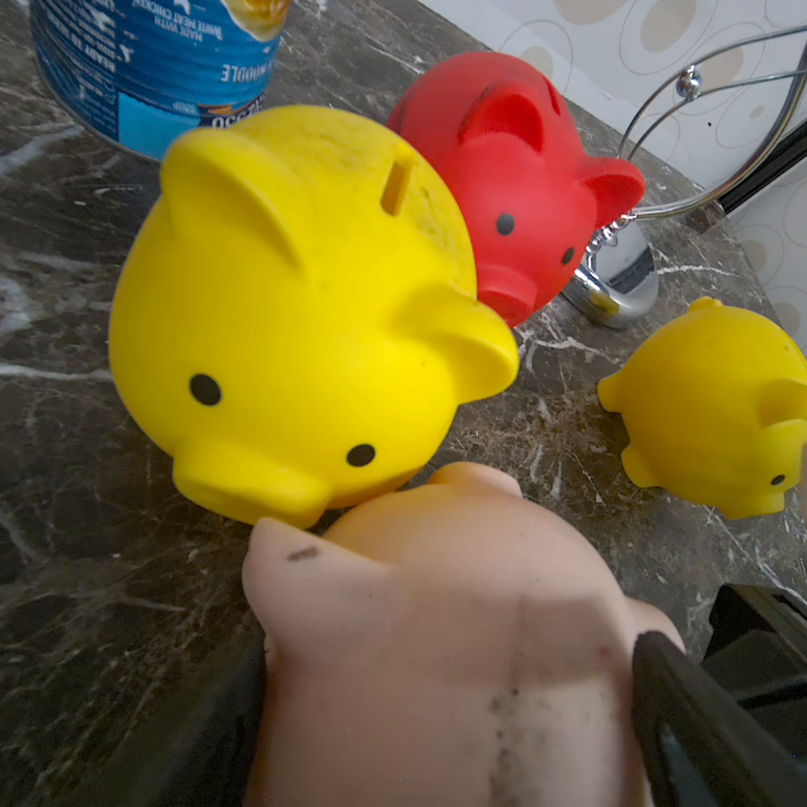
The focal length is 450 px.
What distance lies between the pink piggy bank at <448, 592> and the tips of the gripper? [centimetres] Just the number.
1.6

